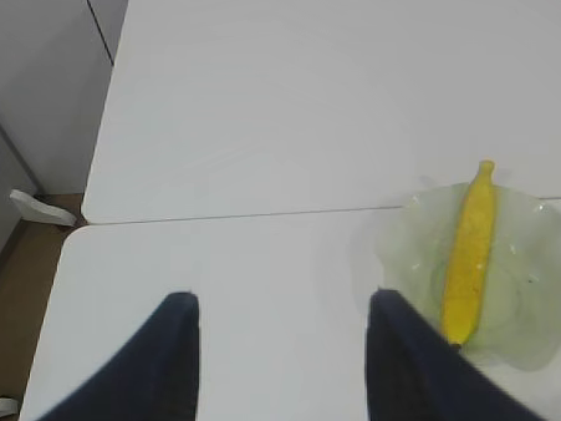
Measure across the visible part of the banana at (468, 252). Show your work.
Physical size ≈ 3.7 cm
Edges: (452, 250), (487, 256)
Apparent size = √((487 - 452)² + (256 - 250)²) = 36 px
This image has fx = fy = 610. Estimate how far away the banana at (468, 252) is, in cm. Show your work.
Depth = focal length · physical size / apparent size = 610 · 3.7 / 36 = 62.7 cm
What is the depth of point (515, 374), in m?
0.61
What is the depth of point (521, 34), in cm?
92.0
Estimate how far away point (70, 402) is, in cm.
8.1
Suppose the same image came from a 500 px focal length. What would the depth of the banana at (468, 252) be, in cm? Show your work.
Depth = focal length · physical size / apparent size = 500 · 3.7 / 36 = 51.4 cm
